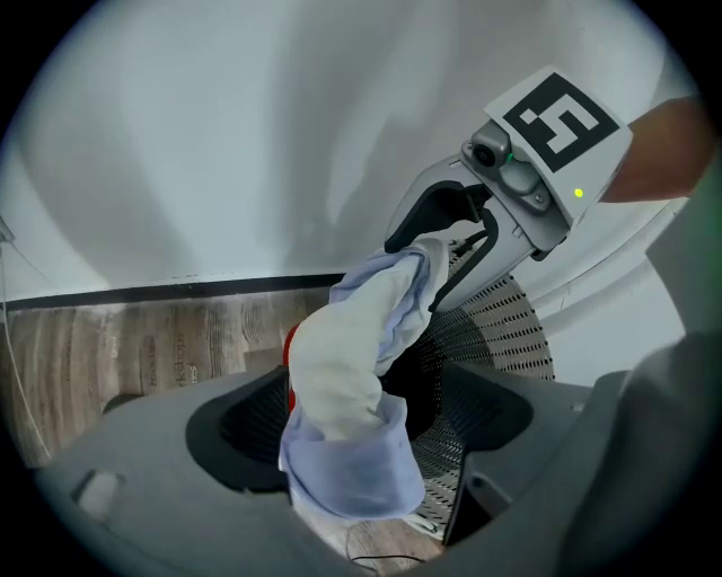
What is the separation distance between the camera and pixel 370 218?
13.88 inches

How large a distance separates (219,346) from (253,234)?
0.287m

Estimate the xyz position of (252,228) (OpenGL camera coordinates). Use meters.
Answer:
(-0.203, 0.101, -0.272)

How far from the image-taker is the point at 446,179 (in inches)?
4.80

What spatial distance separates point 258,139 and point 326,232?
0.212 meters

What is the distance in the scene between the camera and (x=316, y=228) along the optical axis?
330 millimetres

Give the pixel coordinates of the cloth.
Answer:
(345, 450)

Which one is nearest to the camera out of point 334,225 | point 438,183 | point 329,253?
point 438,183

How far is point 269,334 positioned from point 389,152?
0.477 metres

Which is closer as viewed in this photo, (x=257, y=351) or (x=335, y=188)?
(x=335, y=188)

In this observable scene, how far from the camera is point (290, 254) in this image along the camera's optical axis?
0.365 meters

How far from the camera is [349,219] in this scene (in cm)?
33.9

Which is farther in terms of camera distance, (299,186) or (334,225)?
(334,225)

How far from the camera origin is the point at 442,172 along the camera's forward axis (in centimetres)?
12.3

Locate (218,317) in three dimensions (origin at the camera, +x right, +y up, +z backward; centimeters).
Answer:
(-37.3, -8.7, -35.8)

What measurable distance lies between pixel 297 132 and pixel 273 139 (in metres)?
0.033

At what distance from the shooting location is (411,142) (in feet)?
0.750

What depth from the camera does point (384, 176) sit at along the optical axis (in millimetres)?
272
